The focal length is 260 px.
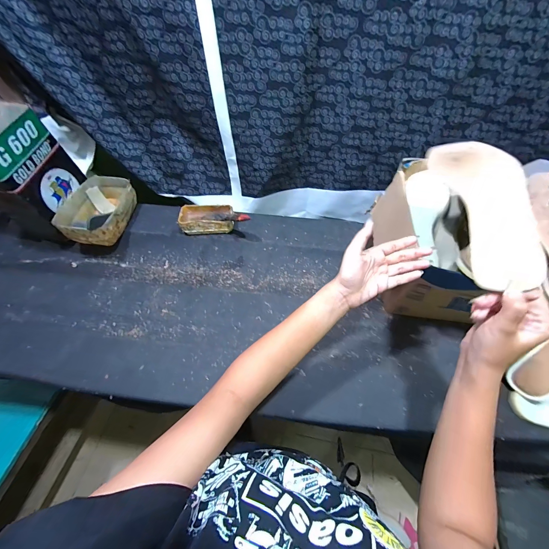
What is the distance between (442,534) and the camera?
10.65 inches

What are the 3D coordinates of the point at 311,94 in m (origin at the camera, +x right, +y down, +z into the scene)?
(0.087, -0.418, 0.588)

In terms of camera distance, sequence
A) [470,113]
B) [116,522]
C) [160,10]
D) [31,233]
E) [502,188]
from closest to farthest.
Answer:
[116,522] < [502,188] < [160,10] < [470,113] < [31,233]

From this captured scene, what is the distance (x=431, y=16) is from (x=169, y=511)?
31.51 inches

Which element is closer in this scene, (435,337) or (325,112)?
(435,337)

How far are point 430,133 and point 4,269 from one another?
3.564 ft

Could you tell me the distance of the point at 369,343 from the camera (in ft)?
1.62

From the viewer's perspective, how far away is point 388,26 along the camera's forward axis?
1.576 feet

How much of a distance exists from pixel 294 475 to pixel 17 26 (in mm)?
945

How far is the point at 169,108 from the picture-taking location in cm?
63.1

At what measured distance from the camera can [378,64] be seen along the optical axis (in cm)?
52.8

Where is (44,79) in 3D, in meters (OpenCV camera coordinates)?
(-0.490, -0.418, 0.560)

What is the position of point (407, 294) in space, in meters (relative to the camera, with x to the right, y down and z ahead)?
(0.242, 0.036, 0.457)

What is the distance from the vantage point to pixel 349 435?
1.14 metres

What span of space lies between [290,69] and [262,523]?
2.360 ft

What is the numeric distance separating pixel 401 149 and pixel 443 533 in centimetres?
74.1

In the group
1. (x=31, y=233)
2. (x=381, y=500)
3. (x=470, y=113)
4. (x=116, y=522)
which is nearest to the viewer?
(x=116, y=522)

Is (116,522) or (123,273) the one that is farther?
(123,273)

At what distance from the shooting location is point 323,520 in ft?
0.80

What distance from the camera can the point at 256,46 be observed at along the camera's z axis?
0.52 metres

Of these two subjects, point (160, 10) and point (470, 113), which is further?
point (470, 113)

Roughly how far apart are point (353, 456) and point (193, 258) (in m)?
1.09

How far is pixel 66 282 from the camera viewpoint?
1.974 ft
